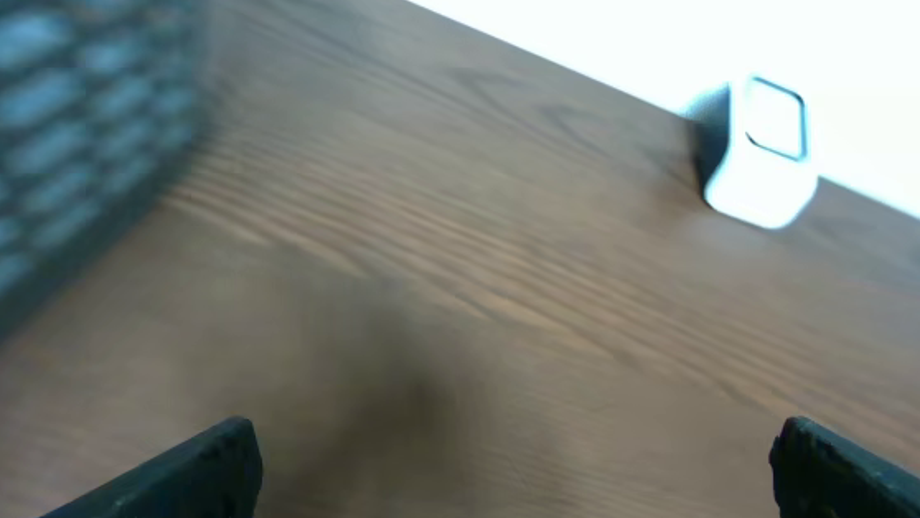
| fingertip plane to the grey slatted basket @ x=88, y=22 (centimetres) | 12.8 |
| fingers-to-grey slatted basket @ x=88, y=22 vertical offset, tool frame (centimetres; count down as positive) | -6.6 |
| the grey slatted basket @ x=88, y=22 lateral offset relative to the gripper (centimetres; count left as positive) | 14.5 |
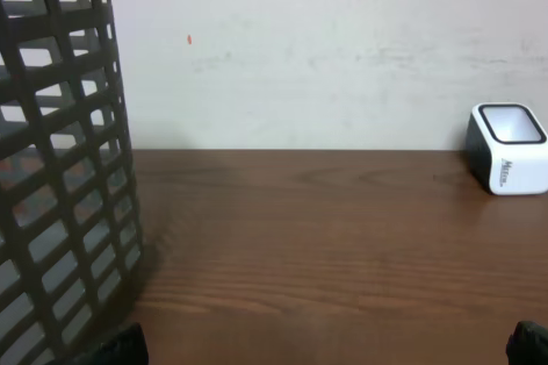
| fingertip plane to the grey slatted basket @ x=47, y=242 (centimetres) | 10.9 |
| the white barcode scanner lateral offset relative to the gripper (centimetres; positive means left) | -23.1 |
